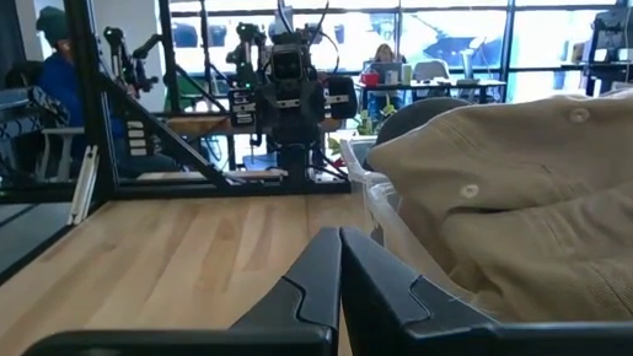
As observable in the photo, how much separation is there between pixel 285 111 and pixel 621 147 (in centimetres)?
45.2

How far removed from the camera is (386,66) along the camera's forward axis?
4.040m

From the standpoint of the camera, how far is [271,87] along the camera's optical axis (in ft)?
1.889

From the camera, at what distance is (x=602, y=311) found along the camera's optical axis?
0.452ft

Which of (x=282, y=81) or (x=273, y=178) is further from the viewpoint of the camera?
(x=273, y=178)

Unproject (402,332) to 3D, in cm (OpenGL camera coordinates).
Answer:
(1.3, -2.3, -6.0)

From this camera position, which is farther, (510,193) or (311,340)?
(510,193)

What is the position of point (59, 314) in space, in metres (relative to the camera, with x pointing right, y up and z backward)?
(-0.272, -0.145, -0.412)

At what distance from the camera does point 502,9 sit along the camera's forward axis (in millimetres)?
4113

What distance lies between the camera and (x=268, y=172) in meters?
0.844

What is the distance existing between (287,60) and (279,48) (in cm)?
2.3

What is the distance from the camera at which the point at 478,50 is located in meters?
4.221

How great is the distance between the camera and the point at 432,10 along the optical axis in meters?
4.120

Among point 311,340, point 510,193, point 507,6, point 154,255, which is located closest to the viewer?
point 311,340

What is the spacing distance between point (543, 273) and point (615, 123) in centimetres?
9.5

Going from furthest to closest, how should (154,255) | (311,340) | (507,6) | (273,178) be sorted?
(507,6) > (273,178) > (154,255) > (311,340)

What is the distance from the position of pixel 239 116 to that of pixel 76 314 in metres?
0.333

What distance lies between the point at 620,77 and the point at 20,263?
190.89 inches

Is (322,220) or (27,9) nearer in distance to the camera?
(322,220)

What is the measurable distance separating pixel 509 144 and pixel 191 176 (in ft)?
2.362

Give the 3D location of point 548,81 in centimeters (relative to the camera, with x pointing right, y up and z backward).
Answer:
(247.3, 102.8, -428.8)

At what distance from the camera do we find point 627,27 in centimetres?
392.9

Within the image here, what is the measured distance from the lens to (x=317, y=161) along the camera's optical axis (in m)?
0.793
